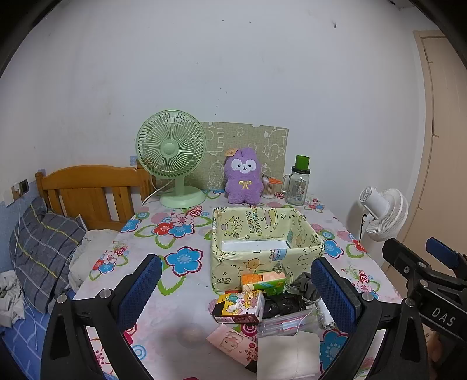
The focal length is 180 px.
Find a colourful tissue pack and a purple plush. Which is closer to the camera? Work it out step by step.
Colourful tissue pack: at (271, 283), depth ≈ 26.5 cm
Purple plush: at (242, 168), depth ≈ 64.3 cm
Comparison: 26.5 < 64.3
Closer to the camera: colourful tissue pack
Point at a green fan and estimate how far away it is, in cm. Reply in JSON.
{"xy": [171, 140], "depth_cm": 45.9}
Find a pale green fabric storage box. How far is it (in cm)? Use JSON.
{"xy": [234, 223], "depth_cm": 40.8}
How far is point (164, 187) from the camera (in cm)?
74.1
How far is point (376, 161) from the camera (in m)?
0.745
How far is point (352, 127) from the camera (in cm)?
67.3
